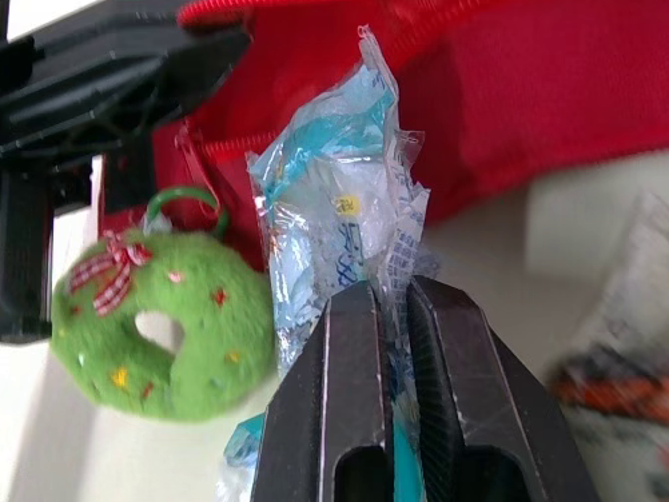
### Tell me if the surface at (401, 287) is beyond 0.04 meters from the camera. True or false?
true

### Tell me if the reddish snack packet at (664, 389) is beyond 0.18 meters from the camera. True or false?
false

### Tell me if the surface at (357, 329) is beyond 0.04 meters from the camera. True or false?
true

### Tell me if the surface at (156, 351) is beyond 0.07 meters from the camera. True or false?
true

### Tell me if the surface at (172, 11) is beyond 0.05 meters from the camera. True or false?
true

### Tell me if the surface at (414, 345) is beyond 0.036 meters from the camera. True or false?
true

